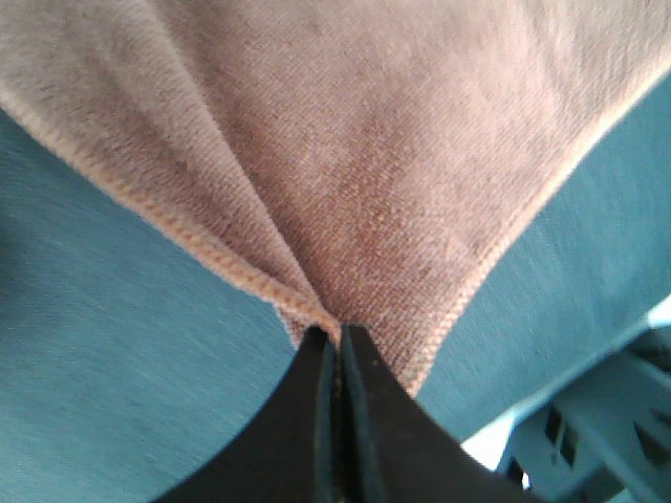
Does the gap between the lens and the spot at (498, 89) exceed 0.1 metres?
yes
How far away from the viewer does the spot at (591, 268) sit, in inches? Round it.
It's about 11 inches away.
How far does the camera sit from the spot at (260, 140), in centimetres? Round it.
18 centimetres from the camera.
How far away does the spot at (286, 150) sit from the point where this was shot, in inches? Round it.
Approximately 7 inches.
